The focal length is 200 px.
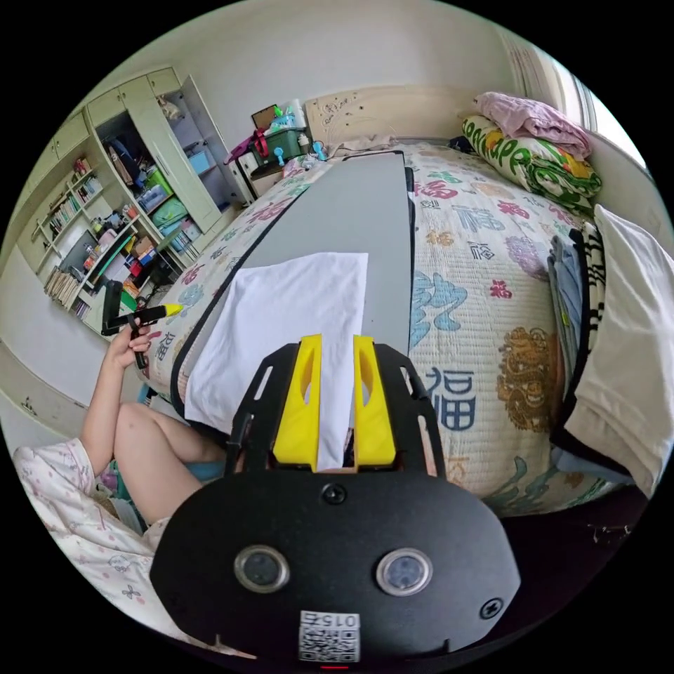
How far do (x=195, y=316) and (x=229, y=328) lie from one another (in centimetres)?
23.9

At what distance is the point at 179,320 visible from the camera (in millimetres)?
532

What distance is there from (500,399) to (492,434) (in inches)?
2.13

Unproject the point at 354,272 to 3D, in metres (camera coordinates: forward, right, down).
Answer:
(0.369, 0.043, -0.138)

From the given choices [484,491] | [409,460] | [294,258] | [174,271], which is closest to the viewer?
[409,460]

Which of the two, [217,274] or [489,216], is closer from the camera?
[489,216]

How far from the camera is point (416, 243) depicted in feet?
1.330

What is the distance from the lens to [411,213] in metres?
0.465

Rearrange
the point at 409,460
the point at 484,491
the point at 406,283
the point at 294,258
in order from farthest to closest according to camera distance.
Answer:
1. the point at 294,258
2. the point at 406,283
3. the point at 484,491
4. the point at 409,460

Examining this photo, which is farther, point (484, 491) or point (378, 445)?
point (484, 491)

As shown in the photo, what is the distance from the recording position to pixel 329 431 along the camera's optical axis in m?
0.256

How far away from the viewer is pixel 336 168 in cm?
94.9

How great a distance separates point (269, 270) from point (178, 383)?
14.20 inches

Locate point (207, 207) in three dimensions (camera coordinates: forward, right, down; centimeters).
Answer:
(191.5, -165.0, -179.2)

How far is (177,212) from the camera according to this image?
1.590 metres

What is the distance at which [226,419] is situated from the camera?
0.292m

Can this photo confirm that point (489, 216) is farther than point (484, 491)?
Yes

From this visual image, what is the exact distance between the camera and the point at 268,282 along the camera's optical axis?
42.6cm

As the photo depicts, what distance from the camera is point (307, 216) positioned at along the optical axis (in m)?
0.597

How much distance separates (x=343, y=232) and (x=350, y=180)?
52.3cm

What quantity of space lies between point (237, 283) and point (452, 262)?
51.1 centimetres

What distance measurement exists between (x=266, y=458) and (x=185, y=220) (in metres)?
2.961

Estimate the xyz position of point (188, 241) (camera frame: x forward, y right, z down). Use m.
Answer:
(1.937, -1.858, -1.312)
